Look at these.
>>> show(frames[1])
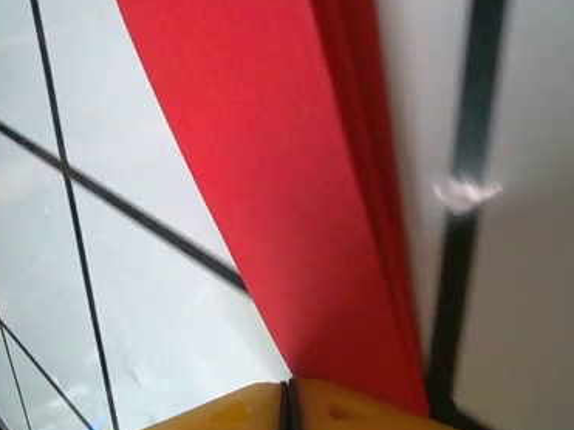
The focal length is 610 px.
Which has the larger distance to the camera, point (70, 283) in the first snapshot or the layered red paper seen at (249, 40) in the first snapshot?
point (70, 283) in the first snapshot
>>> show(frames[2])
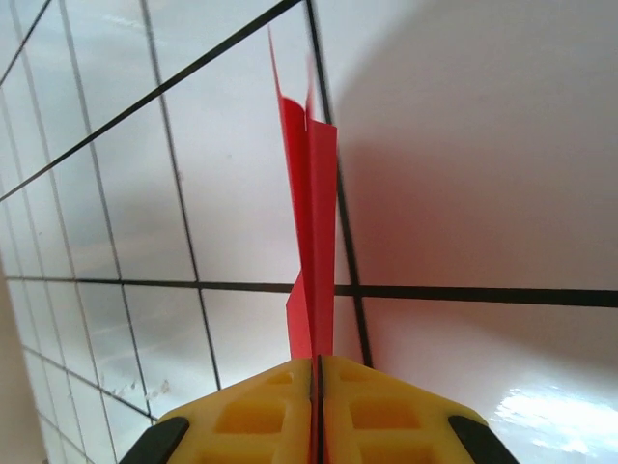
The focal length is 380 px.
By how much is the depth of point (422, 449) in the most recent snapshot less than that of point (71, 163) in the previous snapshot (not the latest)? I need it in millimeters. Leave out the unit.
80
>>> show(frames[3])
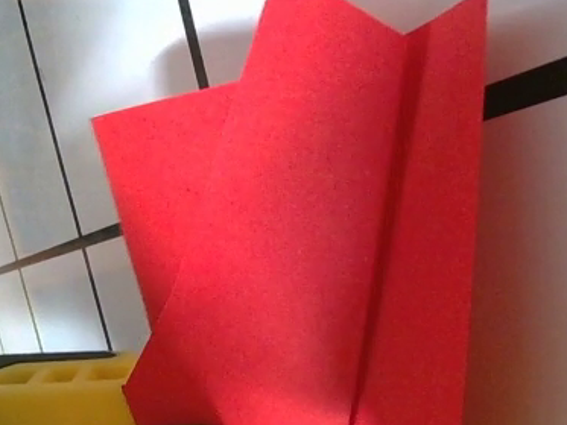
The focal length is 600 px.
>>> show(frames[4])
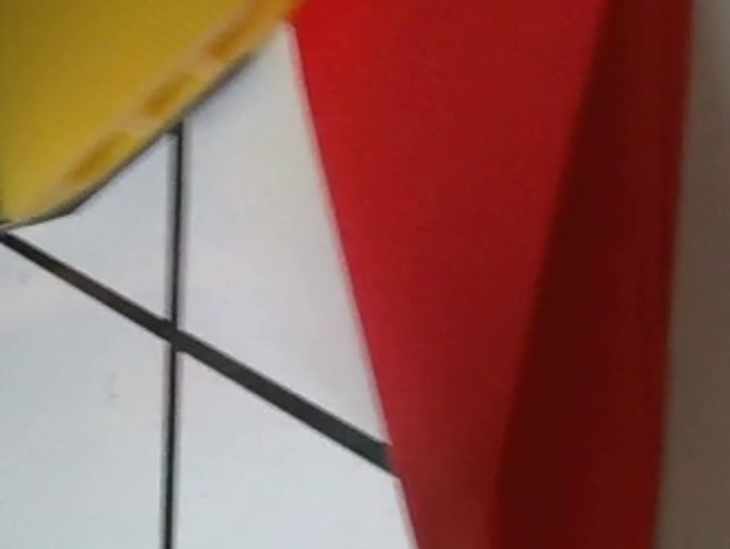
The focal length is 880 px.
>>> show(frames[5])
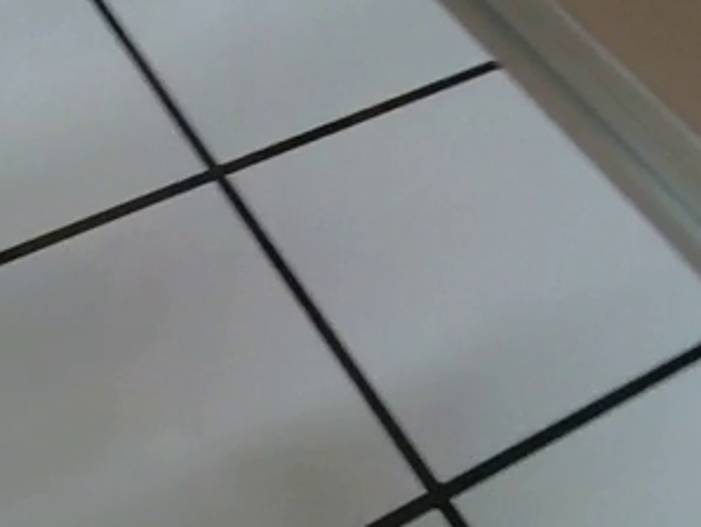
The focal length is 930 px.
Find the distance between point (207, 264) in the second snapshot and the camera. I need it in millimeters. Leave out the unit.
190
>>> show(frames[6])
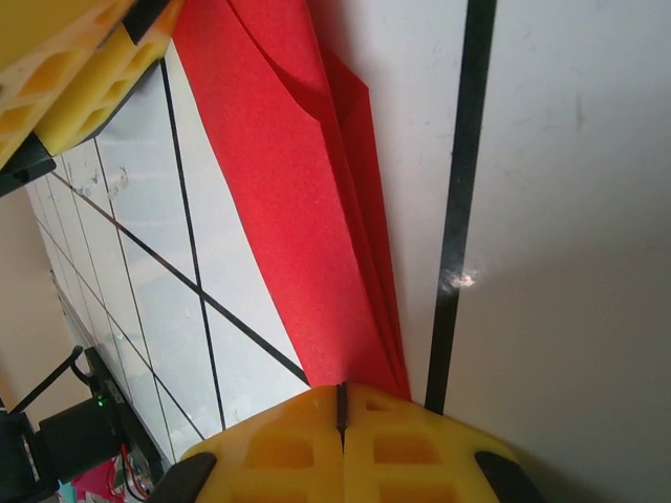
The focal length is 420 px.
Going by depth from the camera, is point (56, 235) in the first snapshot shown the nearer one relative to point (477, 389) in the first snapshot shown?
Nope
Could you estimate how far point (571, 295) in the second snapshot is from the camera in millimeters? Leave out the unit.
90
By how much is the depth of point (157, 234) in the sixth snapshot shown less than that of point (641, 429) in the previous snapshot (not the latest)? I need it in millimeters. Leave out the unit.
52
